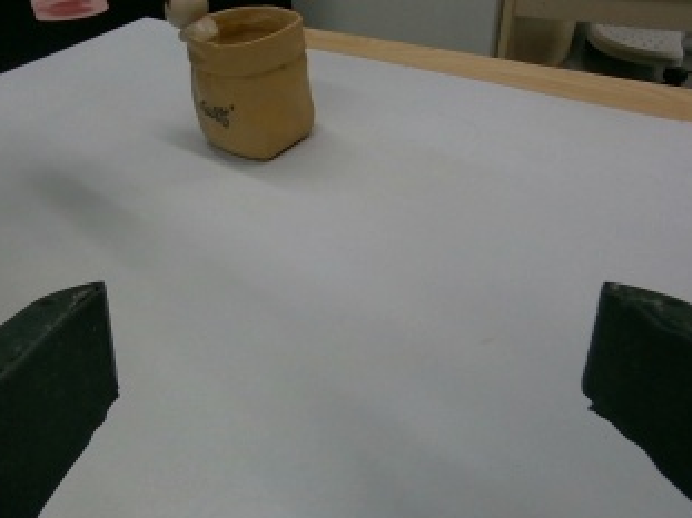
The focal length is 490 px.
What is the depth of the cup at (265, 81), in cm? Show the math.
True size ≈ 7.5 cm
Edge pixels: (192, 91), (307, 76)
Size in the image = √((307 − 192)² + (91 − 76)²) = 116 px
Distance from the camera = focal length × true size / size in the image = 490 × 7.5 / 116 = 31.7 cm
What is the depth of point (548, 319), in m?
0.200
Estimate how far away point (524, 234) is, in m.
0.239
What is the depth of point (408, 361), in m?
0.194
